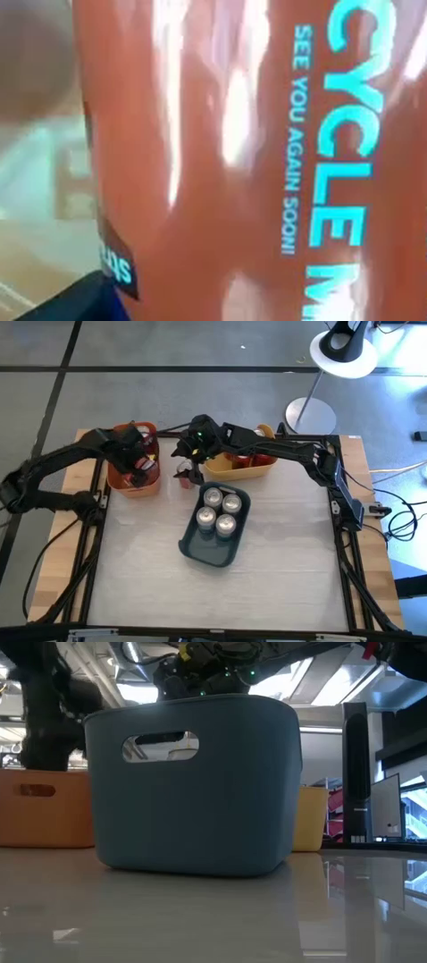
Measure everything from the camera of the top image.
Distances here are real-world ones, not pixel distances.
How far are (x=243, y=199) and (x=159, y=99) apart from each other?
0.016 m

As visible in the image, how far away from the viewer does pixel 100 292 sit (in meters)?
0.093

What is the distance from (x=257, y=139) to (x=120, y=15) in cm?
2.2

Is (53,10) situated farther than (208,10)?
Yes

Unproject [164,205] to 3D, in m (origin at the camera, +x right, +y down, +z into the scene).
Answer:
(-0.006, 0.006, 0.069)

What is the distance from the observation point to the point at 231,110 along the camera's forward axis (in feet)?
0.206

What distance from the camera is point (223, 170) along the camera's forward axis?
65mm

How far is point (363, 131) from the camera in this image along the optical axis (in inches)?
2.46

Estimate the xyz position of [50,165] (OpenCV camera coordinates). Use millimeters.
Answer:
(-58, 2, 187)

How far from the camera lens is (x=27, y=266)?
19.1 cm

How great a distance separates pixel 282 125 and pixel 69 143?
0.137 m

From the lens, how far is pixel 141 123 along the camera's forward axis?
0.222ft

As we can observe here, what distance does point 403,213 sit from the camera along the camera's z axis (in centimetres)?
6.6

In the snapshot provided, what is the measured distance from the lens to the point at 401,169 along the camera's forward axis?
0.211 feet

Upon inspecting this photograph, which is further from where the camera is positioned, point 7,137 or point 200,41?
point 7,137

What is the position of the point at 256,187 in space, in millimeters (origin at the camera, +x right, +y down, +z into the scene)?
(5, 3, 65)

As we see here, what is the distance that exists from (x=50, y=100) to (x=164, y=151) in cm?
12.1

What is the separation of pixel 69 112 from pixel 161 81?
12.7cm

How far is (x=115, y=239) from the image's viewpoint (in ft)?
0.254
